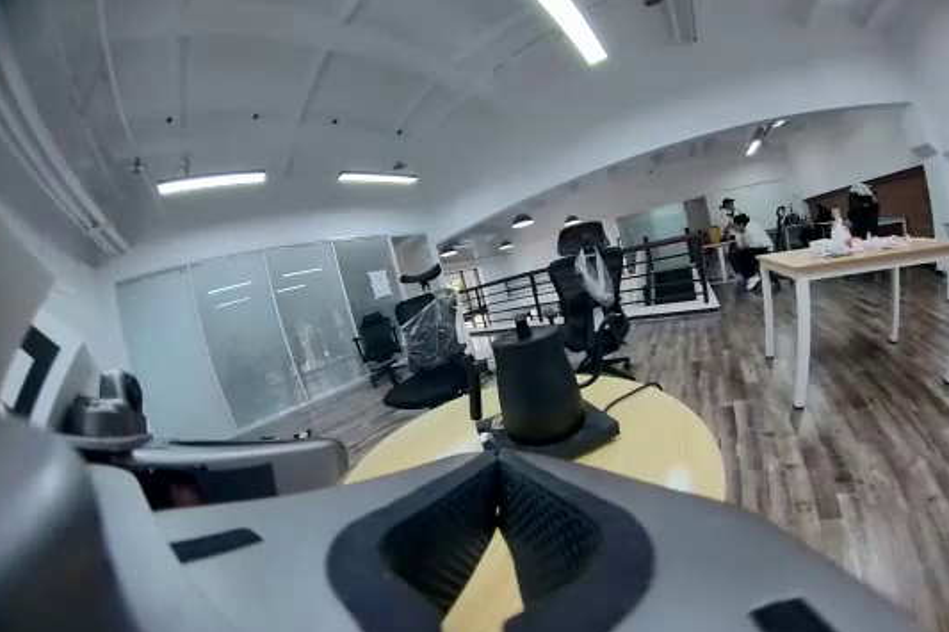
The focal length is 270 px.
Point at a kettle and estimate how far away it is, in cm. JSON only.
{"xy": [542, 405], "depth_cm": 36.4}
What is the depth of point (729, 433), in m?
1.04
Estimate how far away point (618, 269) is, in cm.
168.5
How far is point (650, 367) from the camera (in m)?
2.02
